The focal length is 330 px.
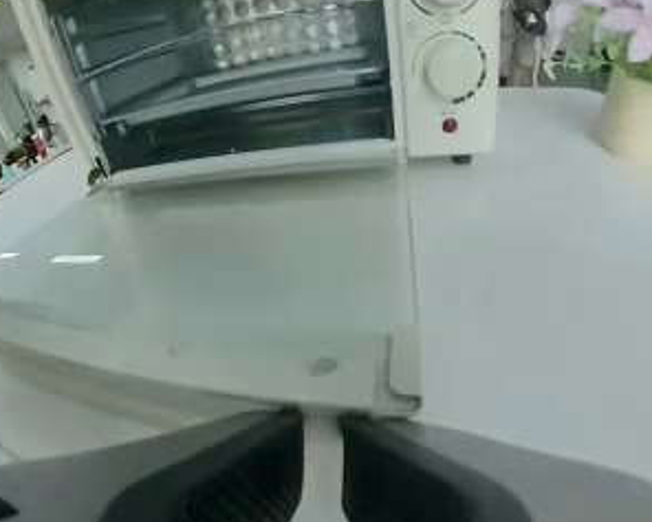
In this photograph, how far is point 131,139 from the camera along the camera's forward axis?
356 mm

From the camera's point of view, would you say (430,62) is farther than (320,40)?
No

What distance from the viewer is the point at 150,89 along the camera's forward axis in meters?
0.380

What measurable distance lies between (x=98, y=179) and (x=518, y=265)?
42.1 cm

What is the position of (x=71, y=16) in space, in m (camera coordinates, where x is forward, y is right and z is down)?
(0.245, -0.271, -0.257)

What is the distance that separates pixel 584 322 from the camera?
0.502 ft

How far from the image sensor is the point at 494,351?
0.508ft

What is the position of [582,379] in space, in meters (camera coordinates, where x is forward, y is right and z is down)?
(0.132, 0.122, 0.058)

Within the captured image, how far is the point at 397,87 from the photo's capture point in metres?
0.231

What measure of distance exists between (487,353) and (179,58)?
53.9cm

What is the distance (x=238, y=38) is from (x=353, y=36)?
6.94 inches

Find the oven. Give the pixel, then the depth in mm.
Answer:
[254,20], 416 mm

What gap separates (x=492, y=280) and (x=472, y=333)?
1.63 inches

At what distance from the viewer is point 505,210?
234 mm

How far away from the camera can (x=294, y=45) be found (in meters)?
0.440

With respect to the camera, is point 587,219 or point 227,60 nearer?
point 587,219

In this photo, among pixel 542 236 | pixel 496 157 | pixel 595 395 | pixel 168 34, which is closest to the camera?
pixel 595 395

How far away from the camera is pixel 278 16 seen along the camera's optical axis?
0.411 meters
